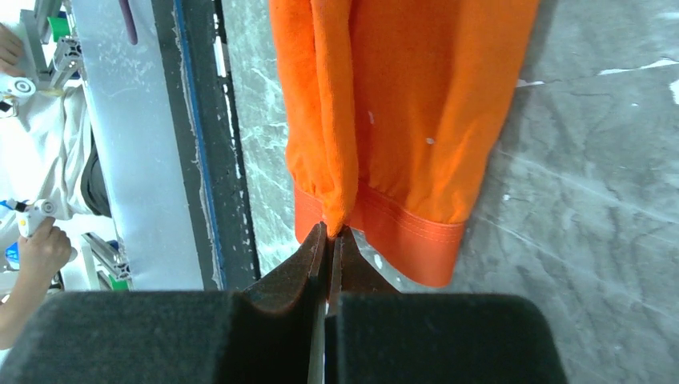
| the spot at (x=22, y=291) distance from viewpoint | 0.780 metres |
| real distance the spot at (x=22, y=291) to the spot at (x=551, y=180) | 1.065 metres |
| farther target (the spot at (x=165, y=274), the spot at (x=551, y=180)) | the spot at (x=165, y=274) |
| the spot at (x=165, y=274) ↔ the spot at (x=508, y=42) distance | 0.523 metres |
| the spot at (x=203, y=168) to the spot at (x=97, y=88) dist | 0.398 metres |
